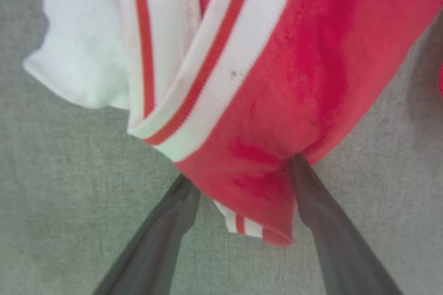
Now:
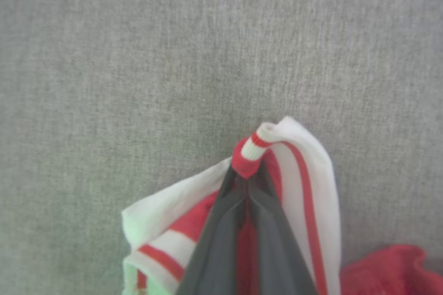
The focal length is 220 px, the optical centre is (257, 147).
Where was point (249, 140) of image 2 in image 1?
moved
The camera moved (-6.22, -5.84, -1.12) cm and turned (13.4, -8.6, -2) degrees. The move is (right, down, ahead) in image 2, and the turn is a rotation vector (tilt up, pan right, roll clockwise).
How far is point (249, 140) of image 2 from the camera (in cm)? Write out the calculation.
Same point in image 1: it moved, so can't triangulate
Estimated depth ≈ 8.4 cm
